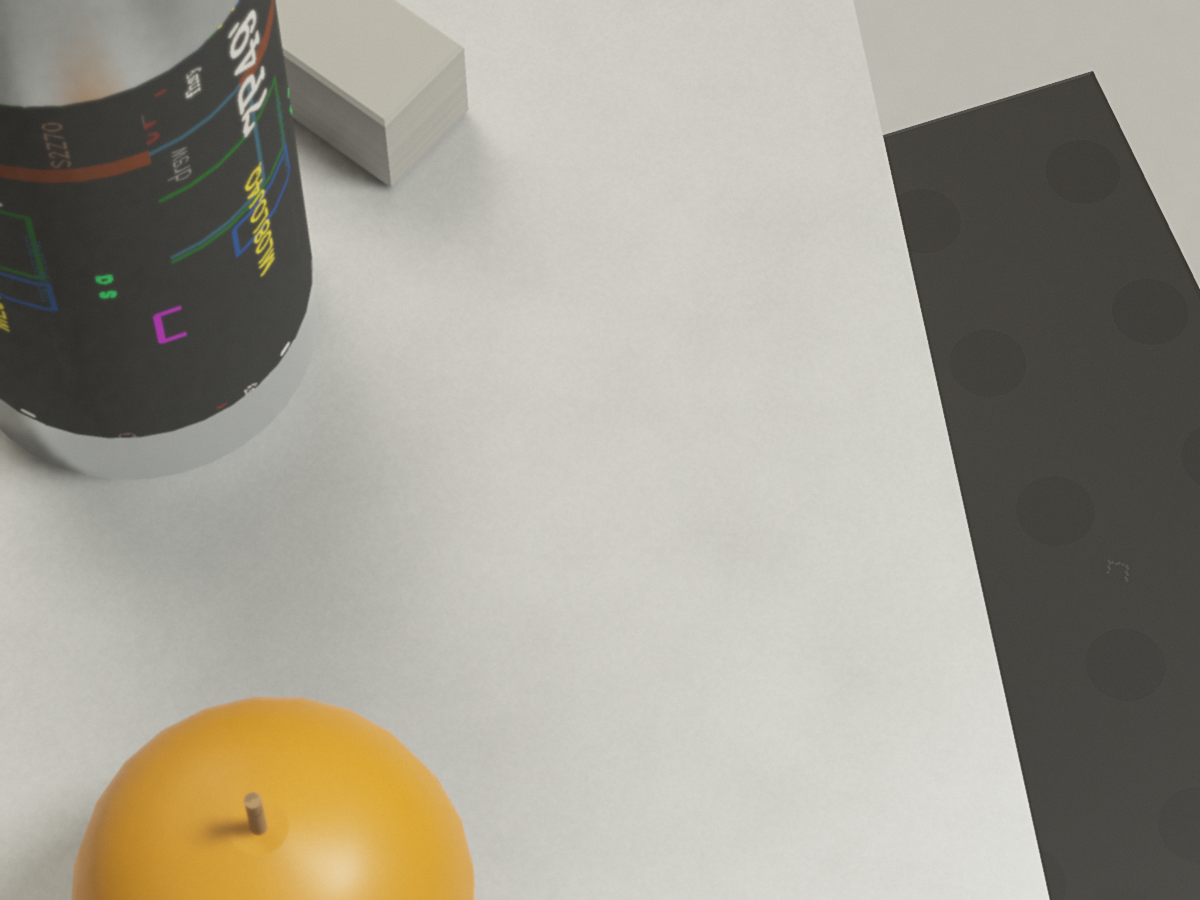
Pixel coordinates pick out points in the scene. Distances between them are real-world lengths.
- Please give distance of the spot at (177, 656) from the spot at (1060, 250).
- 41.5 cm
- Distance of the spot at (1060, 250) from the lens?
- 100.7 cm
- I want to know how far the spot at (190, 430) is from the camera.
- 65.1 cm
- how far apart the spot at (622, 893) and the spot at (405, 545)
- 7.1 cm
